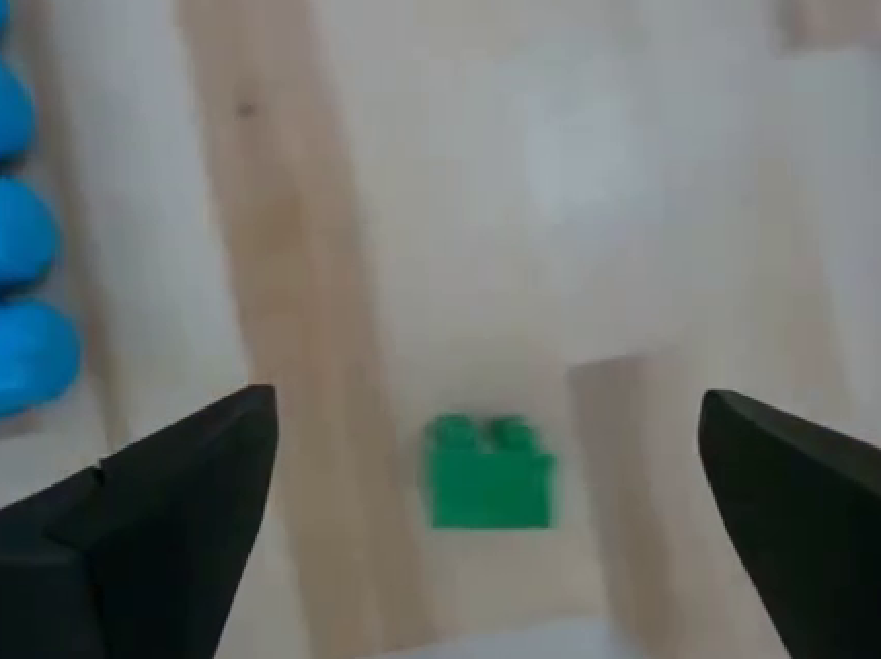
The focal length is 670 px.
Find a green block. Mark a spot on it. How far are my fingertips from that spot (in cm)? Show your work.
Where the fingertips would meet: pixel (494, 414), depth ≈ 10.9 cm
Green block: pixel (491, 469), depth ≈ 16.8 cm
Forward = object depth - fingertip depth = 16.8 - 10.9 = 5.9 cm
Right of the fingertips ≈ 0.5 cm
Down from the fingertips ≈ 2.4 cm
Distance = √(forward² + right² + down²) = √(5.9² + 0.5² + 2.4²) = 6.4 cm
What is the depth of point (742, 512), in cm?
9.4
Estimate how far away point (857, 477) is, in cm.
7.3
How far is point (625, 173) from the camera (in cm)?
20.3
